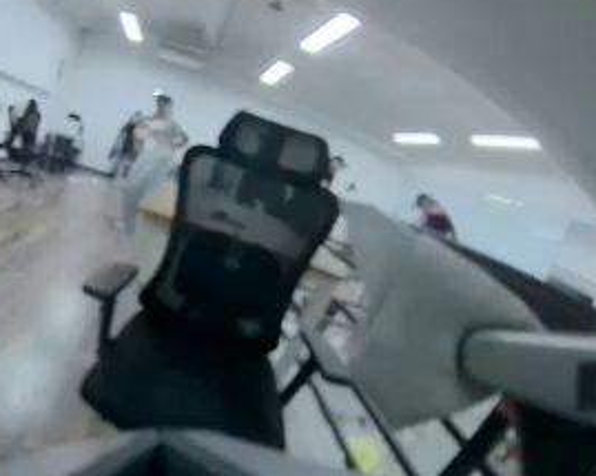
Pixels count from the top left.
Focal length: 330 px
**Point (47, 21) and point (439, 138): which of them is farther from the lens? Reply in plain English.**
Seen from the camera, of point (47, 21) and point (439, 138) the further one is point (439, 138).

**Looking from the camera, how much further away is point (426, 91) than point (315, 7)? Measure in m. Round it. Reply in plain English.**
Compared with point (315, 7), point (426, 91) is farther from the lens by 1.2m.

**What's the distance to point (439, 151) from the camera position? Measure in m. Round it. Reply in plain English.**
The distance between the lens and point (439, 151) is 6.8m.

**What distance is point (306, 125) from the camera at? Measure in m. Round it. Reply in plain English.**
Relative to the camera, point (306, 125) sits at a depth of 6.7m.

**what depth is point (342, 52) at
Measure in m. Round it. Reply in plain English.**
Looking through the camera, point (342, 52) is about 4.9m away.

